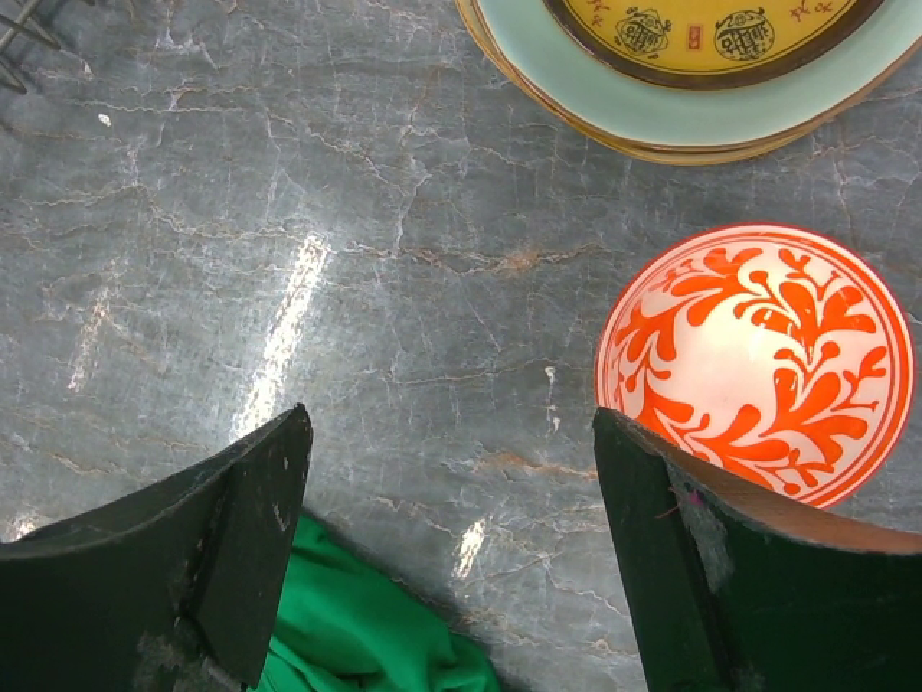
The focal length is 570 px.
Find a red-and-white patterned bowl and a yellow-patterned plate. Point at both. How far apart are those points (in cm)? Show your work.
Red-and-white patterned bowl: at (757, 346), depth ≈ 24.9 cm
Yellow-patterned plate: at (709, 43), depth ≈ 22.9 cm
Gap across the image ≈ 12.8 cm
Depth gap = 24.9 - 22.9 = 2.0 cm
Total distance = sqrt(gap across the image^2 + depth gap^2) = sqrt(12.8^2 + 2.0^2) = 13.0 cm
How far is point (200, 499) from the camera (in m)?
0.088
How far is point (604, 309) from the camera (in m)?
0.272
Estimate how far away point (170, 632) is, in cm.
7.7
